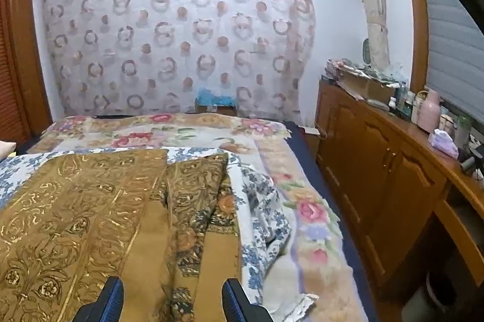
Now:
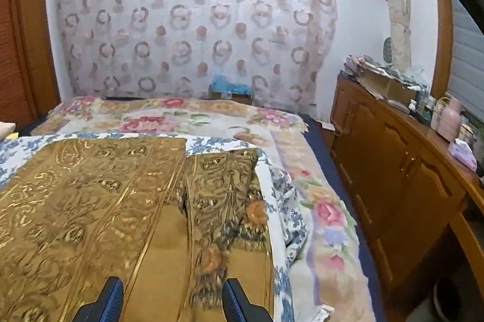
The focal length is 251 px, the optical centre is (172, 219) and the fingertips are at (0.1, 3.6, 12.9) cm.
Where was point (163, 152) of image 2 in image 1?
[148, 161]
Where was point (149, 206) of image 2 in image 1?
[137, 203]
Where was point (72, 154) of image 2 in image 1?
[72, 167]
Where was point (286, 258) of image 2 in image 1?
[265, 249]
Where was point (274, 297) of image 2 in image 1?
[242, 268]
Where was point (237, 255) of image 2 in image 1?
[211, 237]
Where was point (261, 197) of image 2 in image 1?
[232, 193]
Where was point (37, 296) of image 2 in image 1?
[51, 272]
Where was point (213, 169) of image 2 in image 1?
[191, 172]
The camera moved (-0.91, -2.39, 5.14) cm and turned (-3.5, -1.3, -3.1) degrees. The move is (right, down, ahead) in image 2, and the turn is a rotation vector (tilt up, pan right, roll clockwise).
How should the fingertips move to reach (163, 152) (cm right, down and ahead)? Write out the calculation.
Same point in image 1: (148, 161)
Lens distortion: small
Without the rotation = (148, 161) rotated by (3.5, 1.3, 3.1) degrees = (157, 144)
Shift in y = 144 − 152 = -8 px, too small to triangulate
Estimated depth ≈ 28.7 cm
Right of the camera ≈ -1.1 cm
Down from the camera ≈ -7.9 cm
From the fingertips = (right, down, depth) − fingertips = (-1.1, -7.9, 28.7) − (0.1, 3.6, 12.9) = (-1.2, -11.5, 15.8) cm
Between the fingers? no
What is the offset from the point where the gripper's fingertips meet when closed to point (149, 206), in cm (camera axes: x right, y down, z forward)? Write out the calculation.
Same point in image 1: (137, 203)
Lens distortion: small
Without the rotation = (137, 203) rotated by (3.5, 1.3, 3.1) degrees = (144, 186)
Shift in y = 186 − 206 = -20 px
Pixels from centre = 186 − 219 = -33 px
Depth = (focal length × move down − pixels from centre × move ahead) / shift = (251 × (-2.39) − (-33) × 5.14) / (-20) = (-599.89 − (-169.62)) / (-20) = -430.27 / (-20) = 21.5 cm
Right of the camera = (x − centre x) × depth / focal length = (149 − 172) × 21.5 / 251 = -2.0 cm
Down from the camera = (y − centre y) × depth / focal length = (206 − 219) × 21.5 / 251 = -1.1 cm
From the fingertips = (right, down, depth) − fingertips = (-2.0, -1.1, 21.5) − (0.1, 3.6, 12.9) = (-2.1, -4.7, 8.6) cm
Between the fingers? no
